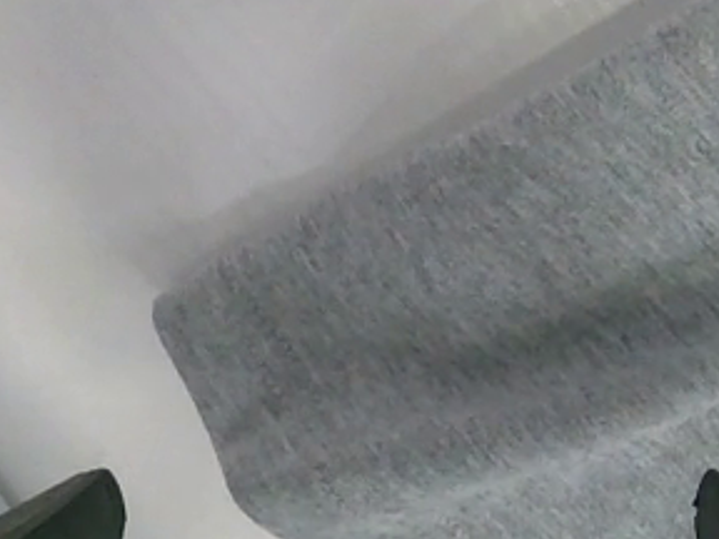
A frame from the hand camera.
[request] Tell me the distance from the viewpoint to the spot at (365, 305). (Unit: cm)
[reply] 19.0 centimeters
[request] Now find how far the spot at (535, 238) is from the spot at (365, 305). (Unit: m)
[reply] 0.035 meters
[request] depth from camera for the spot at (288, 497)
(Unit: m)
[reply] 0.177 meters
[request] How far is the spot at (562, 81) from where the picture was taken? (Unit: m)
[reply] 0.164 meters
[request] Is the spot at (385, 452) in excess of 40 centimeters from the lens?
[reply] No
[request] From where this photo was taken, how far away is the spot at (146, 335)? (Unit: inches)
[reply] 8.3 inches
